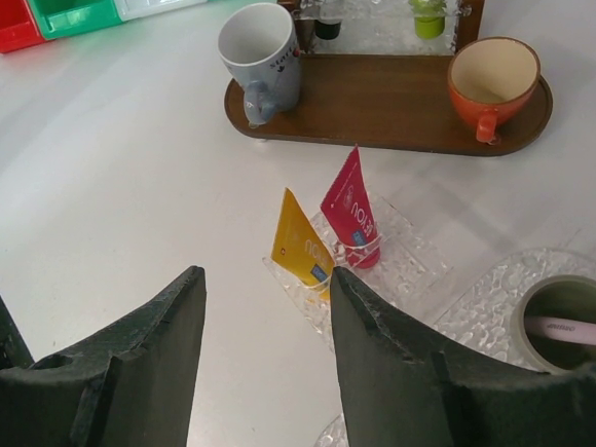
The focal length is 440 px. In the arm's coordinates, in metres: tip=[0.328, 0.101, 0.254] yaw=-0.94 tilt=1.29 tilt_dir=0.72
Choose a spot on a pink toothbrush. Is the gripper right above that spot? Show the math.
Pink toothbrush: at (575, 332)
Where the gripper would land: (359, 352)
Error right in the image ≈ 0.146 m
Error up in the image ≈ 0.002 m
Image right, in the arm's axes = (cos(yaw), sin(yaw)) = (cos(-0.94), sin(-0.94)) = (0.590, -0.808)
Image up, in the arm's axes = (-sin(yaw), cos(yaw)) = (0.808, 0.590)
Move = error right · image right + error up · image up = 0.146 · (0.590, -0.808) + 0.002 · (0.808, 0.590) = (0.088, -0.117) m
Target = tip + move = (0.328, 0.101) + (0.088, -0.117) = (0.416, -0.016) m
Distance to move = √(0.088² + (-0.117)²) = 0.146 m
Lined up (within 0.02 m)? 0.146 ≥ 0.02, so no
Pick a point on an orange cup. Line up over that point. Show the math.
Orange cup: at (494, 71)
Where the gripper would land: (359, 352)
Error right in the image ≈ 0.130 m
Error up in the image ≈ 0.202 m
Image right, in the arm's axes = (cos(yaw), sin(yaw)) = (cos(-0.94), sin(-0.94)) = (0.590, -0.808)
Image up, in the arm's axes = (-sin(yaw), cos(yaw)) = (0.808, 0.590)
Move = error right · image right + error up · image up = 0.130 · (0.590, -0.808) + 0.202 · (0.808, 0.590) = (0.240, 0.014) m
Target = tip + move = (0.328, 0.101) + (0.240, 0.014) = (0.568, 0.115) m
Distance to move = √(0.240² + 0.014²) = 0.240 m
Lined up already (within 0.02 m)? 0.240 ≥ 0.02, so no
